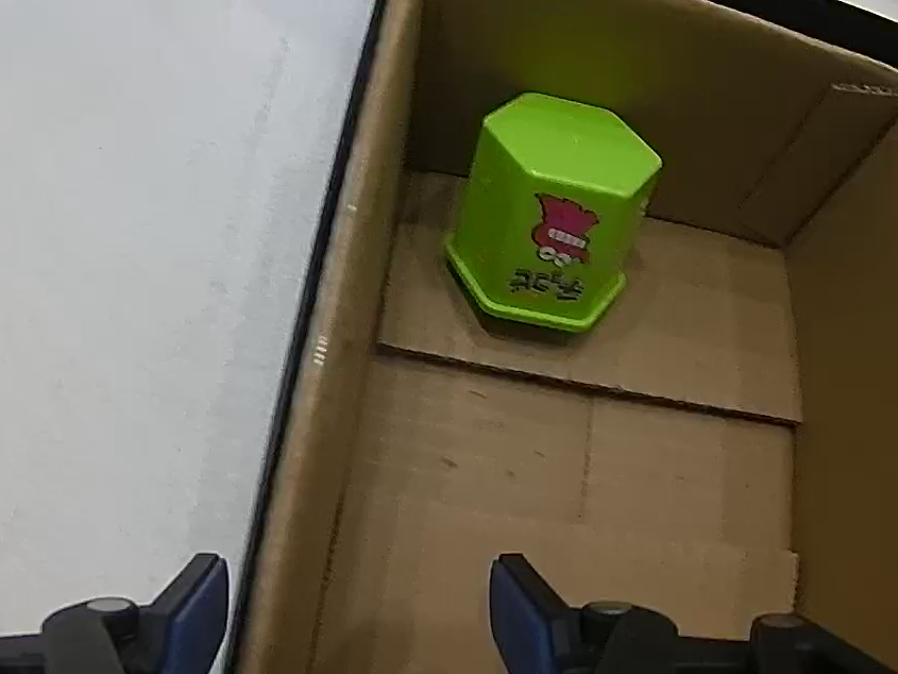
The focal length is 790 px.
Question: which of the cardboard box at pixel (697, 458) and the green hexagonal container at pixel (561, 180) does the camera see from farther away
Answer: The more distant is the cardboard box.

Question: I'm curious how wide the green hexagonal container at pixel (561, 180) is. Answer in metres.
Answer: I'd put it at 0.05 m.

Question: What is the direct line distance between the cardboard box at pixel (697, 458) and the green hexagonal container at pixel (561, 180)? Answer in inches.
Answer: Best guess: 4 in.

